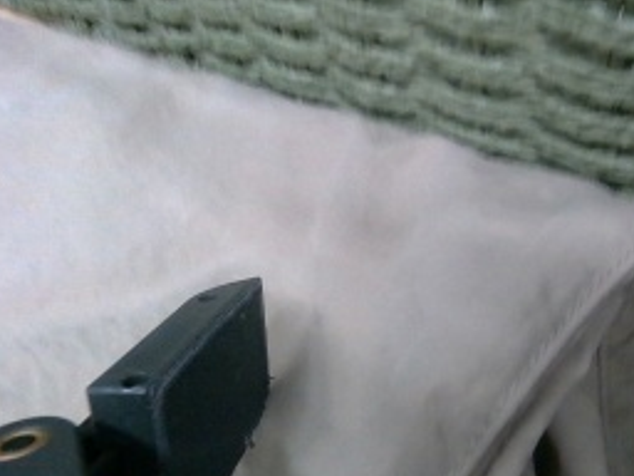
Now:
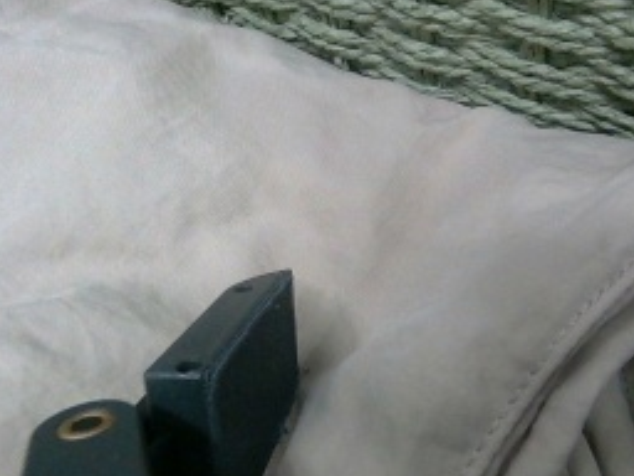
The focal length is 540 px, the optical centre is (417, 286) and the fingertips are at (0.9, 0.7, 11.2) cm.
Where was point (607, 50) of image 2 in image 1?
[537, 87]
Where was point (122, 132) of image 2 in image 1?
[95, 190]
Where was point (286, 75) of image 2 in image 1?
[245, 115]
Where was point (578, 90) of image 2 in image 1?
[517, 120]
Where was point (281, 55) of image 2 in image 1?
[240, 97]
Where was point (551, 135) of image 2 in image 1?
[495, 168]
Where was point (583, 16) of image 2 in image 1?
[511, 57]
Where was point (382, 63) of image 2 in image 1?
[338, 101]
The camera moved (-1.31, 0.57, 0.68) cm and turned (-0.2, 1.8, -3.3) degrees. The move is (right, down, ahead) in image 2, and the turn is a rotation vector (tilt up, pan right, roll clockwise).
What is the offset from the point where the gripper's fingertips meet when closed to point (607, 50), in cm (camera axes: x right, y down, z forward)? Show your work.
Match in image 1: (537, 87)
Lens distortion: small
With the camera's turn undone = (537, 87) rotated by (0.2, -1.8, 3.3) degrees = (531, 93)
Disparity in x = 531 - 607 = -76 px
Pixels from centre = 531 - 417 = 114 px
Depth = (focal length × move right - pixels from centre × move ahead) / disparity = (540 × (-1.31) - 114 × 0.68) / (-76) = (-707.4 - 77.52) / (-76) = -784.92 / (-76) = 10.3 cm
Right of the camera = (x - centre x) × depth / focal length = (607 - 417) × 10.3 / 540 = 3.6 cm
Down from the camera = (y - centre y) × depth / focal length = (50 - 286) × 10.3 / 540 = -4.5 cm
From the fingertips = (right, down, depth) - fingertips = (3.6, -4.5, 10.3) - (0.9, 0.7, 11.2) = (2.7, -5.2, -0.9) cm
If I closed now, would that point be between the fingertips? no
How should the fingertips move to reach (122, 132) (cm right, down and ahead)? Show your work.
Match in image 1: (95, 190)
Lens distortion: small
With the camera's turn undone = (95, 190) rotated by (0.2, -1.8, 3.3) degrees = (78, 167)
Disparity in x = 78 - 122 = -44 px
Pixels from centre = 78 - 417 = -339 px
Depth = (focal length × move right - pixels from centre × move ahead) / disparity = (540 × (-1.31) - (-339) × 0.68) / (-44) = (-707.4 - (-230.52)) / (-44) = -476.88 / (-44) = 10.8 cm
Right of the camera = (x - centre x) × depth / focal length = (122 - 417) × 10.8 / 540 = -5.9 cm
Down from the camera = (y - centre y) × depth / focal length = (132 - 286) × 10.8 / 540 = -3.1 cm
From the fingertips = (right, down, depth) - fingertips = (-5.9, -3.1, 10.8) - (0.9, 0.7, 11.2) = (-6.8, -3.8, -0.4) cm
If I closed now, would that point be between the fingertips? no
